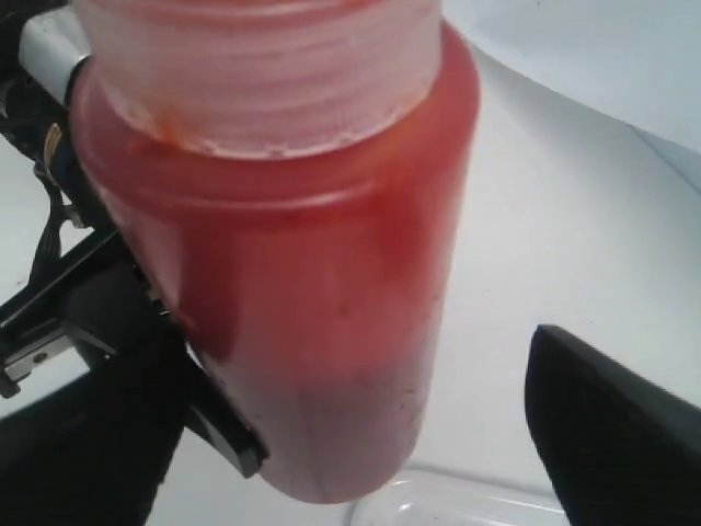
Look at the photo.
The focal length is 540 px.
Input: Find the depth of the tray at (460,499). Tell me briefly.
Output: About 29.4 centimeters.
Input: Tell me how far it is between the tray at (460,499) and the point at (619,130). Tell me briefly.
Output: 41.0 centimeters
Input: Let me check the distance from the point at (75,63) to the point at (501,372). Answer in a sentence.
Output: It's about 29.2 centimeters.
